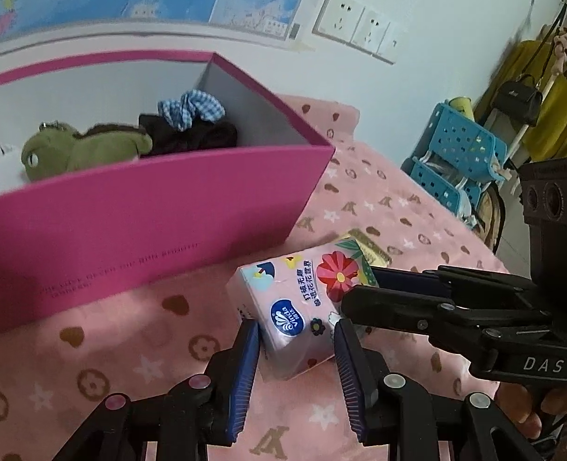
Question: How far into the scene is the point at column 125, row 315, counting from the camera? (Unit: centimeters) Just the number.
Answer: 16.9

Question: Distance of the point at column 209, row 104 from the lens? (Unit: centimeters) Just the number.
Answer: 26.8

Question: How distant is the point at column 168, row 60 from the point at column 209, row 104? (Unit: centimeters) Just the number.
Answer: 10.2

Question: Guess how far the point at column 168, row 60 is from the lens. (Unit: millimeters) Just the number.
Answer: 285

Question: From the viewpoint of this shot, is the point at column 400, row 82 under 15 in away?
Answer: no

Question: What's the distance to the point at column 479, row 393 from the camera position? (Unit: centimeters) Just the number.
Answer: 6.0

